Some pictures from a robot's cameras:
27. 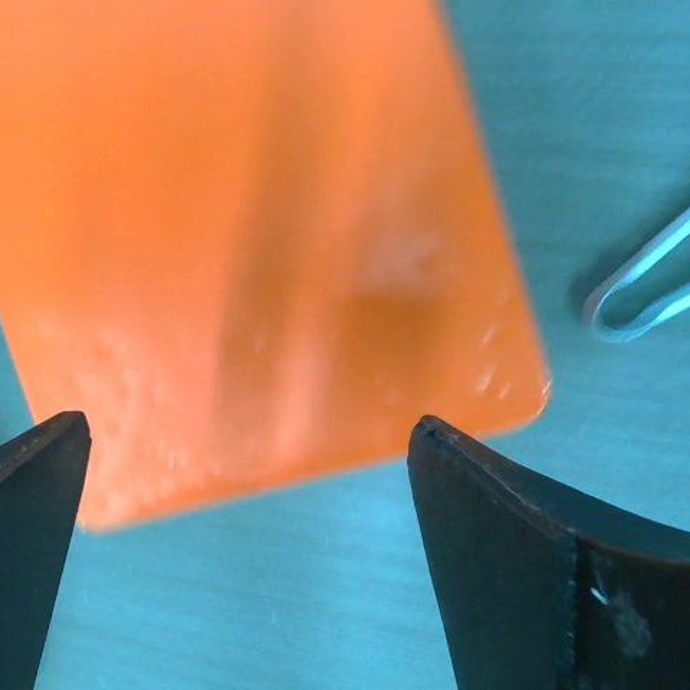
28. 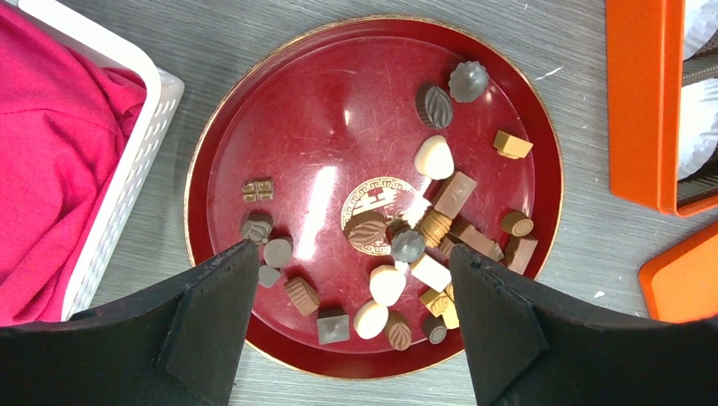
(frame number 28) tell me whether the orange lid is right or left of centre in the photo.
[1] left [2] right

[2] right

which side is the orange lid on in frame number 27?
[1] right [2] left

[2] left

